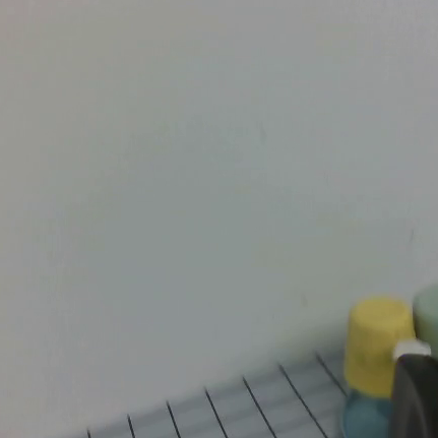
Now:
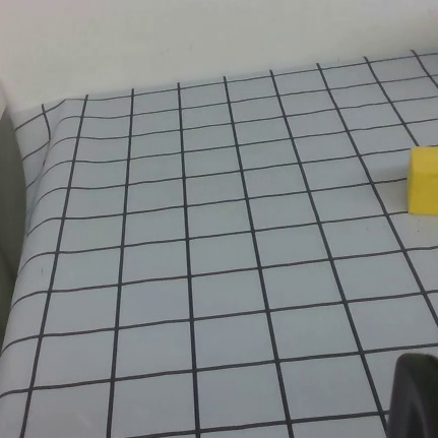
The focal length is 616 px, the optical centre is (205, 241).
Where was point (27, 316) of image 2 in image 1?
out of view
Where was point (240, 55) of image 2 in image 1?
[139, 394]
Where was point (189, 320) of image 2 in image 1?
out of view
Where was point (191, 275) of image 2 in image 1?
out of view
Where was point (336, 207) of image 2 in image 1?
out of view
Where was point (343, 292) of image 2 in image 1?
out of view
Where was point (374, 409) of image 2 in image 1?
out of view
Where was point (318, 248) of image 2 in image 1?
out of view
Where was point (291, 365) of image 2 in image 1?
out of view
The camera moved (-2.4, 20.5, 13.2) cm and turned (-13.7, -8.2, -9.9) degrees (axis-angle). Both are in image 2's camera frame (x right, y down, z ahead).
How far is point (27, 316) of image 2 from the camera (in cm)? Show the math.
Same point in image 1: out of view, so can't triangulate
Estimated depth ~ 44.1 cm
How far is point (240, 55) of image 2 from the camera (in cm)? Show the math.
Same point in image 1: (139, 394)
Lens distortion: small
Corrected for the turn = (139, 394) rotated by (13.7, 8.2, 9.9) degrees = (216, 238)
Disparity in y = 238 - 55 = 183 px
Pixels from centre = 238 - 241 = -3 px
Depth = (focal length * move down - pixels from centre * move ahead) / disparity = (616 * 20.5 - (-3) * 13.2) / 183 = (12628 - (-39.6)) / 183 = 12667.6 / 183 = 69.2 cm
